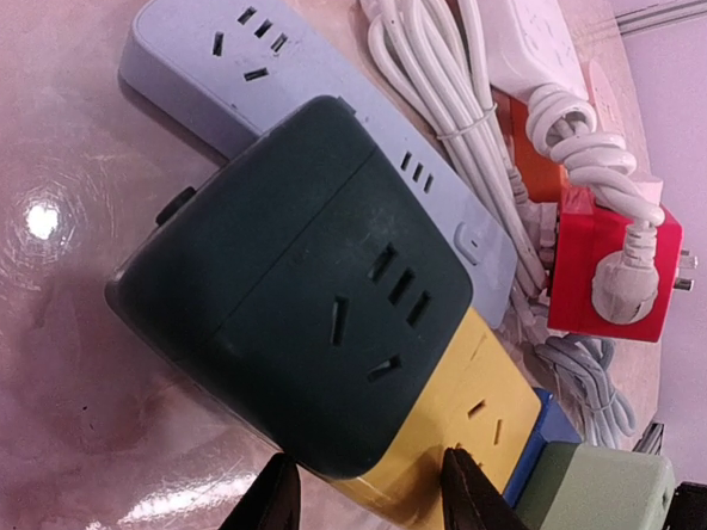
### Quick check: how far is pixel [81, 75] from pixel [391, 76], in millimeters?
I get 121 mm.

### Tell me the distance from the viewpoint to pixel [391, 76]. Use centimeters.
Maybe 16.7 cm.

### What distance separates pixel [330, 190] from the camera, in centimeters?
6.8 cm from the camera.

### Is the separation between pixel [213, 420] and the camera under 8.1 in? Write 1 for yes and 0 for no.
1

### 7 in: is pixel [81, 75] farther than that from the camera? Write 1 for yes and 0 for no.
0

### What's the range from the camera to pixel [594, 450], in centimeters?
Depth: 11.0 cm.

